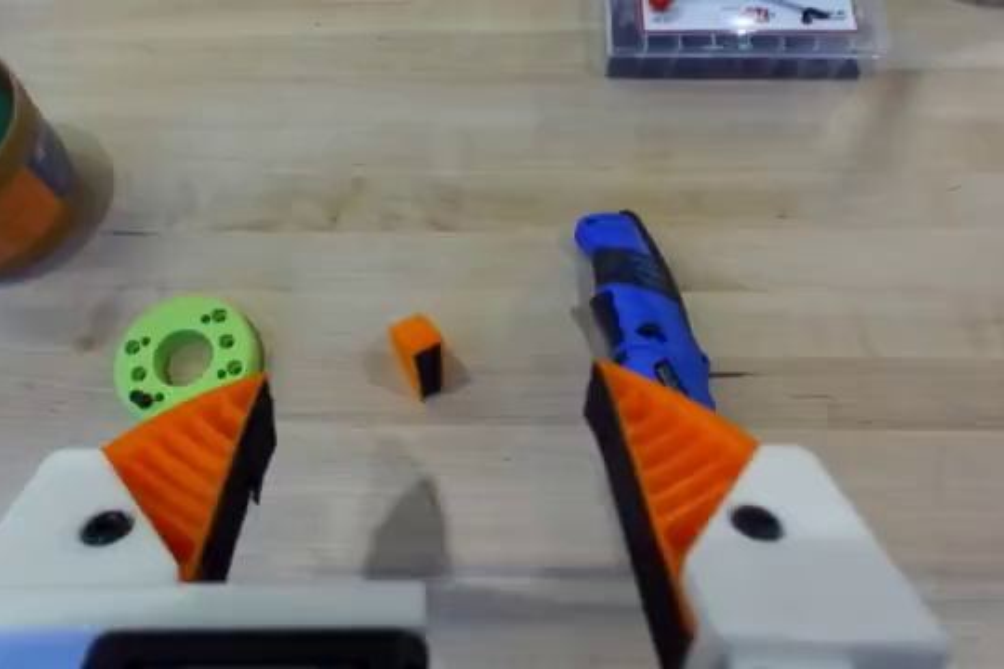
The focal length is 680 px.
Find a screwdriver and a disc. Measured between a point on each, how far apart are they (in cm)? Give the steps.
Screwdriver: pixel (638, 309), depth ~ 40.7 cm
Disc: pixel (184, 350), depth ~ 44.8 cm
Difference in the image plane ~ 28.7 cm
Depth difference = 44.8 - 40.7 = 4.1 cm
Distance = sqrt(difference in the image plane**2 + depth difference**2) = sqrt(28.7**2 + 4.1**2) = 29.0 cm
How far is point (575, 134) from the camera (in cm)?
49.9
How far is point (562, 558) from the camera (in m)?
0.39
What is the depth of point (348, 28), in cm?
54.7
